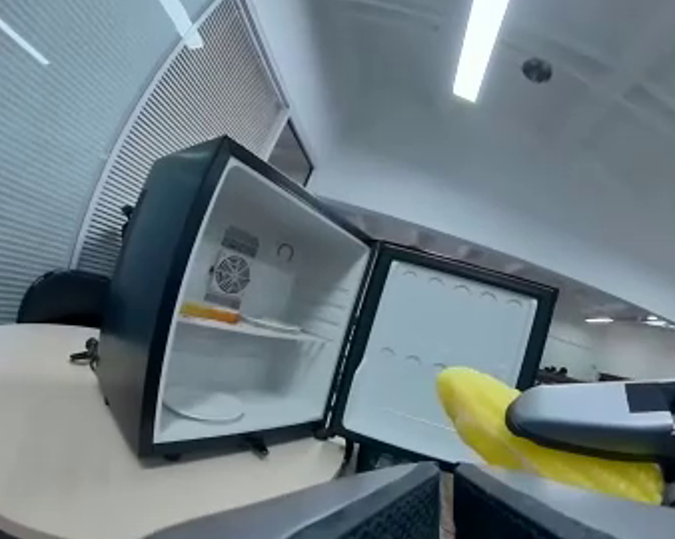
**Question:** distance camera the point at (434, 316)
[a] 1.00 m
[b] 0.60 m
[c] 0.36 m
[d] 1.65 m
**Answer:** b

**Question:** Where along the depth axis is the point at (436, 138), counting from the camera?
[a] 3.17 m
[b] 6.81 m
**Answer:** a

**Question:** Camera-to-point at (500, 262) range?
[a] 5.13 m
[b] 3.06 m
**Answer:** b

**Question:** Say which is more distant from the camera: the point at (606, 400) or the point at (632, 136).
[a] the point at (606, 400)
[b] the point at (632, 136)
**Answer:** b

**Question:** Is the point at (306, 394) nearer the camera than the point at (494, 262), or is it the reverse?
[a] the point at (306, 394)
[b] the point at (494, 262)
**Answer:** a

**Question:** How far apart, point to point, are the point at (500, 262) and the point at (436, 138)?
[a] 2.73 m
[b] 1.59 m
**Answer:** b

